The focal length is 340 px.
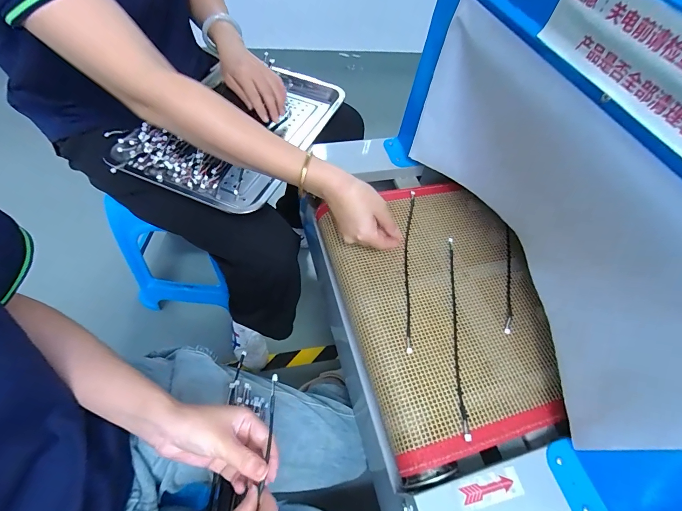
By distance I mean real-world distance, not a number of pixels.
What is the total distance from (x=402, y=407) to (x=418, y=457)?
0.052 metres

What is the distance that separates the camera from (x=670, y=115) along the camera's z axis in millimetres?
242

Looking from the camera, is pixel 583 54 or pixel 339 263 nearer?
pixel 583 54

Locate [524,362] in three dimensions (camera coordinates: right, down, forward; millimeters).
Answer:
(239, 140, 439)

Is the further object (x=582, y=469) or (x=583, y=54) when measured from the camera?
(x=582, y=469)

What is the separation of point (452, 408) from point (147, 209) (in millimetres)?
583

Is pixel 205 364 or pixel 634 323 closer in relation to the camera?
pixel 634 323

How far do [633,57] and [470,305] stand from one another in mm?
316

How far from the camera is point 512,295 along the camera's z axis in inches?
19.56

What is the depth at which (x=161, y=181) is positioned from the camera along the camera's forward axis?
523mm

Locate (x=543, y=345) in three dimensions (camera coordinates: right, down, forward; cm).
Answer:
(27.2, 12.1, 45.2)

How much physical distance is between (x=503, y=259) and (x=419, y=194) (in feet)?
0.569

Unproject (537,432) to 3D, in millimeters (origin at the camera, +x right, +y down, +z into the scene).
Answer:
(230, 207, 394)

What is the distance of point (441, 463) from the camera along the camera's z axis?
0.361 meters

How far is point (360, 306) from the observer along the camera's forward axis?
0.469m

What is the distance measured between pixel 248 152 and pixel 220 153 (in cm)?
3.9

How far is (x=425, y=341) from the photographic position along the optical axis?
0.440 m

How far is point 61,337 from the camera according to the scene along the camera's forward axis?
1.081 feet

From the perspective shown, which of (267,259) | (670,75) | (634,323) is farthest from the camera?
(267,259)

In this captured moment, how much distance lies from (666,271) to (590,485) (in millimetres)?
237

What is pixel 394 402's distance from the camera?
39.8 centimetres

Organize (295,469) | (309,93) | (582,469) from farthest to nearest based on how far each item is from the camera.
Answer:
(309,93)
(295,469)
(582,469)

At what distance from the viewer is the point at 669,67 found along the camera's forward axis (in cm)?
23.9
